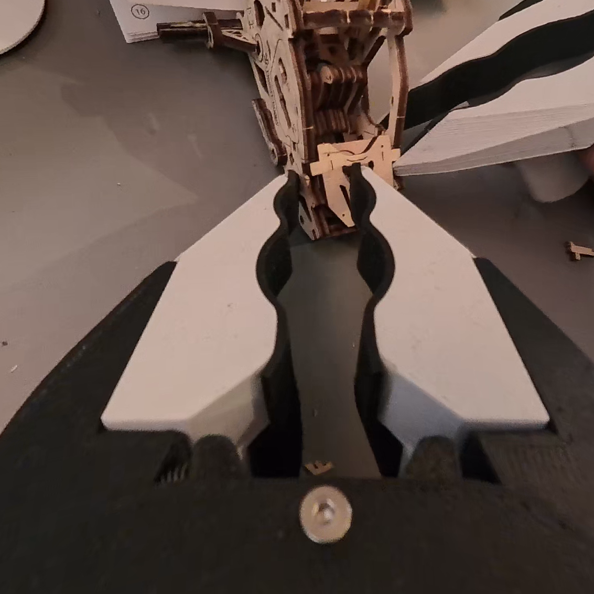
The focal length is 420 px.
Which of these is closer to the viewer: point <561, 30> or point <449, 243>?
point <449, 243>

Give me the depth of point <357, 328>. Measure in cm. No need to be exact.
~16cm

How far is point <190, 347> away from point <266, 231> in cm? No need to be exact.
~4cm

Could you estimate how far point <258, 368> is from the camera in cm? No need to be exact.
~7cm

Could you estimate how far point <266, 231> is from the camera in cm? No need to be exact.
~10cm

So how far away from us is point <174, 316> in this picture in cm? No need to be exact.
~8cm

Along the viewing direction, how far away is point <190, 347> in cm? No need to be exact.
~8cm

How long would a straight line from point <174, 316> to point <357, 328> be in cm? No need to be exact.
~9cm

